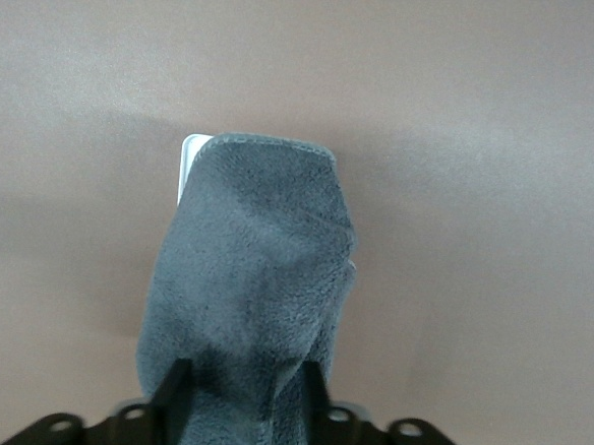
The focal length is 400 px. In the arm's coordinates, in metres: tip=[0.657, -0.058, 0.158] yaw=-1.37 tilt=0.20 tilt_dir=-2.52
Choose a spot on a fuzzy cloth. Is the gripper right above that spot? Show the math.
Fuzzy cloth: at (248, 264)
Where the gripper would land: (246, 397)
Gap right in the image ~ 0.003 m
Gap up in the image ~ 0.055 m
Image right, in the arm's axes = (cos(yaw), sin(yaw)) = (cos(-1.37), sin(-1.37)) = (0.199, -0.980)
Image up, in the arm's axes = (-sin(yaw), cos(yaw)) = (0.980, 0.199)
Move = gap right * image right + gap up * image up = 0.003 * (0.199, -0.980) + 0.055 * (0.980, 0.199) = (0.054, 0.008) m
Target = tip + move = (0.657, -0.058) + (0.054, 0.008) = (0.711, -0.050) m
Distance to move = sqrt(0.054**2 + 0.008**2) = 0.055 m
Lined up (within 0.02 m)? 0.055 >= 0.02, so no
